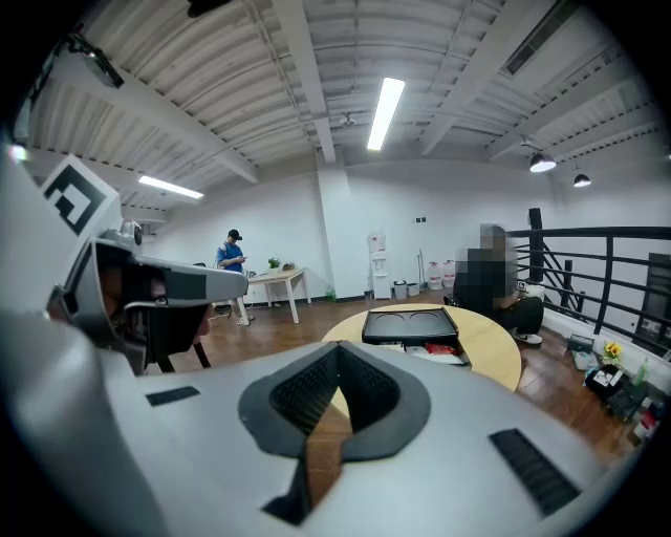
(1) Please determine how far apart pixel column 296, row 141 and the box at pixel column 411, row 324 are.
Solution: 3.12 meters.
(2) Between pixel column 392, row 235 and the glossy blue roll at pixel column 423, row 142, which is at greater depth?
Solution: This photo doesn't show any glossy blue roll.
